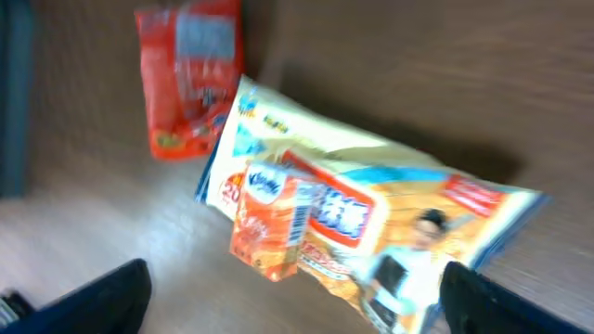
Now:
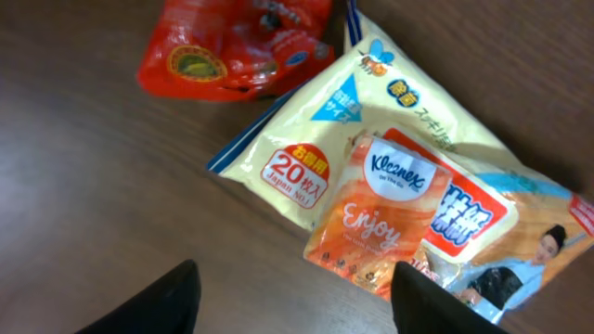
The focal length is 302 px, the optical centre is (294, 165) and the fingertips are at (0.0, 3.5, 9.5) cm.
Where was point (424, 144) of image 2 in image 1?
[303, 157]
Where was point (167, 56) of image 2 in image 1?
[153, 138]
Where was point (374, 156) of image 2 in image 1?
[250, 174]
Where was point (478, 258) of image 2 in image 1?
[374, 248]
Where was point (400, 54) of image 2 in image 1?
[267, 96]
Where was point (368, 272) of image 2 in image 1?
[256, 259]
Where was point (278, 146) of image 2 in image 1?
[222, 178]
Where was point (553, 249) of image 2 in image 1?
[434, 233]
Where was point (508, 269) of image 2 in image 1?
[390, 256]
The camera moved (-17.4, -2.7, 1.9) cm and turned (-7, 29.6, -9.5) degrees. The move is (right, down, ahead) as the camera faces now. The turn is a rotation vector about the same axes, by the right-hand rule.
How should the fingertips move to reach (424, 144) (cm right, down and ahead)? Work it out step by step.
In image 1: (303, 157)
Lens distortion: small
With the camera's turn undone = (303, 157) rotated by (7, -29.6, 9.5) degrees = (139, 103)
Parallax in x = 139 - 424 = -285 px
Pixels from centre = 139 - 294 = -155 px
Depth = (focal length * move right - pixels from centre * move ahead) / parallax = (302 * (-17.4) - (-155) * 1.9) / (-285) = (-5254.8 - (-294.5)) / (-285) = -4960.3 / (-285) = 17.4 cm
Right of the camera = (x - centre x) * depth / focal length = (424 - 294) * 17.4 / 302 = 7.5 cm
Down from the camera = (y - centre y) * depth / focal length = (144 - 165) * 17.4 / 302 = -1.2 cm
Offset = (right, down, depth) - fingertips = (7.5, -1.2, 17.4) - (0.0, 3.5, 9.5) = (7.5, -4.7, 7.9) cm
Would the fingertips close on that exact spot? no
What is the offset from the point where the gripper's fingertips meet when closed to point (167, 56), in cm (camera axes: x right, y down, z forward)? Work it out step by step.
In image 1: (153, 138)
Lens distortion: small
With the camera's turn undone = (153, 138) rotated by (7, -29.6, 9.5) degrees = (-125, 17)
Parallax in x = -125 - 167 = -292 px
Pixels from centre = -125 - 294 = -419 px
Depth = (focal length * move right - pixels from centre * move ahead) / parallax = (302 * (-17.4) - (-419) * 1.9) / (-292) = (-5254.8 - (-796.1)) / (-292) = -4458.7 / (-292) = 15.3 cm
Right of the camera = (x - centre x) * depth / focal length = (167 - 294) * 15.3 / 302 = -6.4 cm
Down from the camera = (y - centre y) * depth / focal length = (56 - 165) * 15.3 / 302 = -5.5 cm
Offset = (right, down, depth) - fingertips = (-6.4, -5.5, 15.3) - (0.0, 3.5, 9.5) = (-6.4, -9.0, 5.8) cm
Would the fingertips close on that exact spot? no
